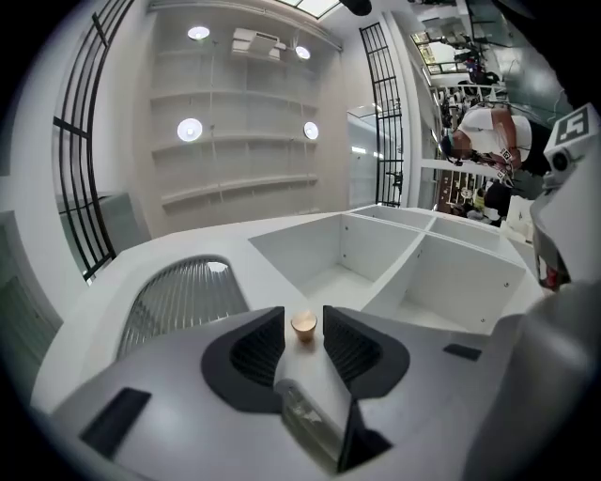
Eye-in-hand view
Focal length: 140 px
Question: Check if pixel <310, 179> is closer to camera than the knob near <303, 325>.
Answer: no

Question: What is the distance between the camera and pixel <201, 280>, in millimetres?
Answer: approximately 190 millimetres

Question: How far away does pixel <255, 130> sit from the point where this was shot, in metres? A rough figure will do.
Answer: approximately 3.45 metres

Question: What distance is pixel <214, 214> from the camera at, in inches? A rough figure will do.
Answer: approximately 143 inches

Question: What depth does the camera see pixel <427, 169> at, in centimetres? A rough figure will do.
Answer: approximately 274 centimetres

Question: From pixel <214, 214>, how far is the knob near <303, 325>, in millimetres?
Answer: approximately 4394 millimetres

